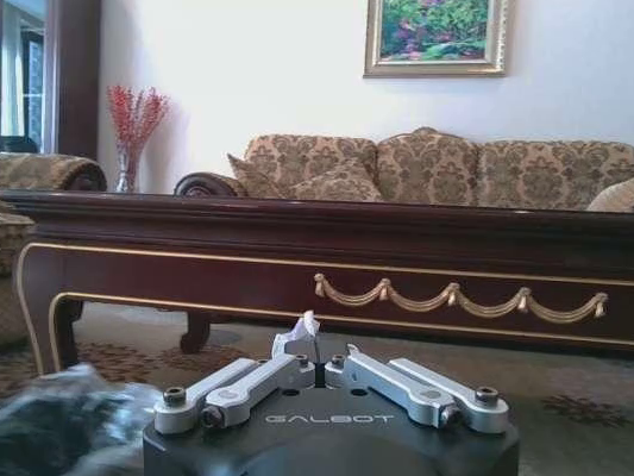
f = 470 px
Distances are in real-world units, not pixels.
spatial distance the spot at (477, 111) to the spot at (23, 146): 280 centimetres.
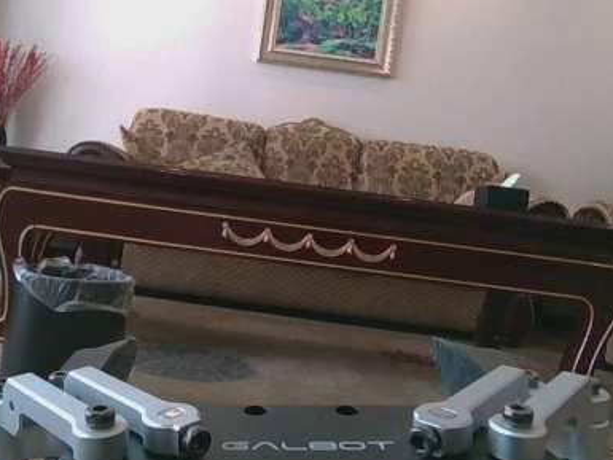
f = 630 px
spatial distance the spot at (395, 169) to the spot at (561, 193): 107 centimetres.
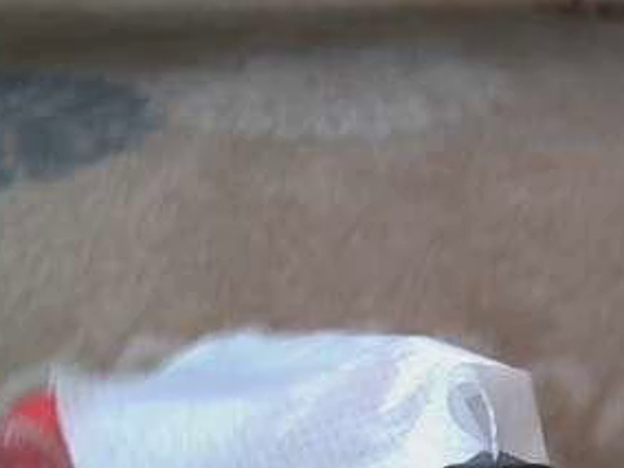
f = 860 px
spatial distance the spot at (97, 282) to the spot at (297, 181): 17 centimetres.
